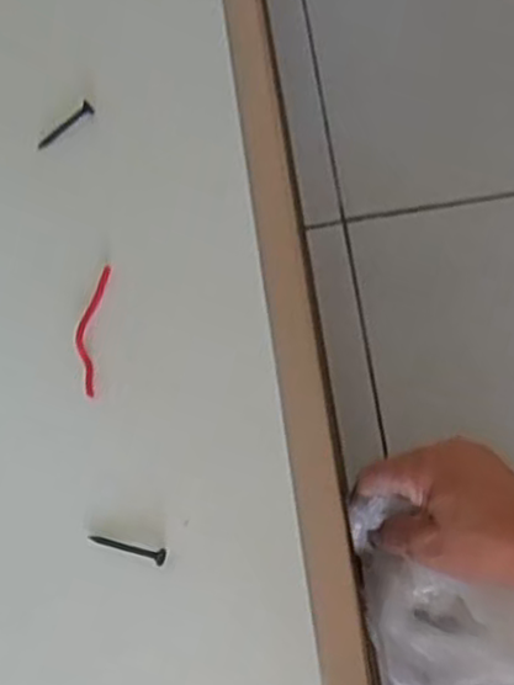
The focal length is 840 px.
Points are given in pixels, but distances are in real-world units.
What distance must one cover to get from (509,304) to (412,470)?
0.208m

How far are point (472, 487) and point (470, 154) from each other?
0.320m

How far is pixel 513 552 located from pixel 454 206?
12.52 inches

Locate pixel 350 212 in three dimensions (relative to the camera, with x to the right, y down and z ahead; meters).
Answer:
(0.073, -0.094, 0.653)

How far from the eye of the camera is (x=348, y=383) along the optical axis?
1.946 feet

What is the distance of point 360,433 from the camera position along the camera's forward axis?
1.894 feet

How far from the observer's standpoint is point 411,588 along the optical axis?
47.3 cm

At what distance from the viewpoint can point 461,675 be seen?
0.445m

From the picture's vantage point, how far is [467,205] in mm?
646

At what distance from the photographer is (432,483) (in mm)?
439

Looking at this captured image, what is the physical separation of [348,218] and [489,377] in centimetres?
16.4

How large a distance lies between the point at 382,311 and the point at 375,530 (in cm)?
18.3

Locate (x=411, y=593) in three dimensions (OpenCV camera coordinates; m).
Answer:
(0.091, 0.147, 0.472)

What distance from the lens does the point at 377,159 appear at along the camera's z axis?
2.193 ft

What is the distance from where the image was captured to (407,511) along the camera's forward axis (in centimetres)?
46.9

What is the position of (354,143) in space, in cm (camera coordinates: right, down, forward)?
(7.7, -14.7, 67.1)

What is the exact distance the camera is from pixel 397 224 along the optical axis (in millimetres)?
647
